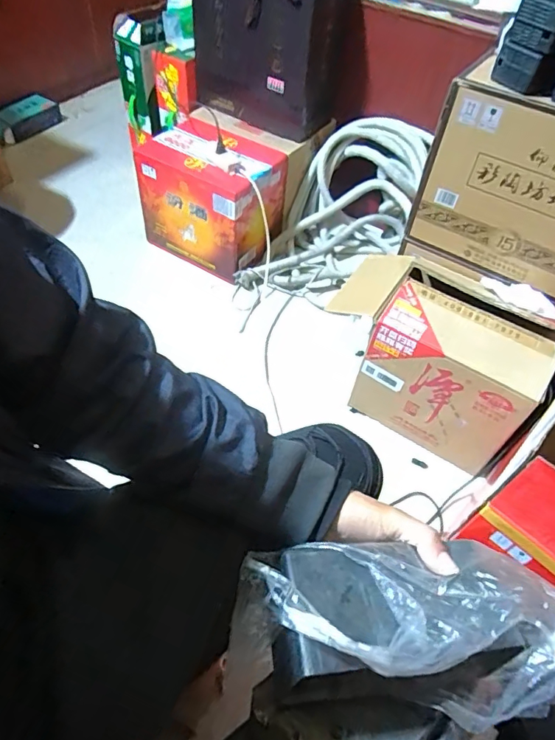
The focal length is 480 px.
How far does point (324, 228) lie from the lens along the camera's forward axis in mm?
1420

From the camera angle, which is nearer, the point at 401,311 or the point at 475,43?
the point at 401,311

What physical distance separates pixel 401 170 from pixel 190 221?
57.8cm

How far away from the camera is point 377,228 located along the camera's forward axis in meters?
1.45

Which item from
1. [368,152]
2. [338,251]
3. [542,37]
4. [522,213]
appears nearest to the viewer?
[542,37]

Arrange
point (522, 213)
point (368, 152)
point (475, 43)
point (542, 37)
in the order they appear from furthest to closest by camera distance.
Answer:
point (368, 152)
point (475, 43)
point (522, 213)
point (542, 37)

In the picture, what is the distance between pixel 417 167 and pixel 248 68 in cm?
51.5

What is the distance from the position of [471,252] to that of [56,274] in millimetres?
838

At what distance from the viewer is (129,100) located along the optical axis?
1451 mm

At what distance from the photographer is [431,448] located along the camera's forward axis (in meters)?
1.05

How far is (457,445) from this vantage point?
100.5cm

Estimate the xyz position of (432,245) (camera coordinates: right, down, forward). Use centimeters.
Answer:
(32.5, -26.3, 100.4)

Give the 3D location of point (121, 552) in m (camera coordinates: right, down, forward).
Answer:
(-0.139, 0.164, 0.436)

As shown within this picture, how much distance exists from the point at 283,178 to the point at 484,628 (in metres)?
1.20

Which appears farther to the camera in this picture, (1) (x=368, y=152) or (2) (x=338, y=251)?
(2) (x=338, y=251)

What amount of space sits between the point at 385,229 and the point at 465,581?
124.1 cm

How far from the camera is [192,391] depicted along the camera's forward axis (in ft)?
1.36

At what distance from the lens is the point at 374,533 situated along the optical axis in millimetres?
414

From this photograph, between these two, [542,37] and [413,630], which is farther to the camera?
[542,37]

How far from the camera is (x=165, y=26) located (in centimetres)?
126.7

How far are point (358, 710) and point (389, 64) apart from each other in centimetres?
135.2

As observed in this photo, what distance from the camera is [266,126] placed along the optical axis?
1.29 m

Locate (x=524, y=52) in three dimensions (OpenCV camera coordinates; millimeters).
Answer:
(382, -490, 732)
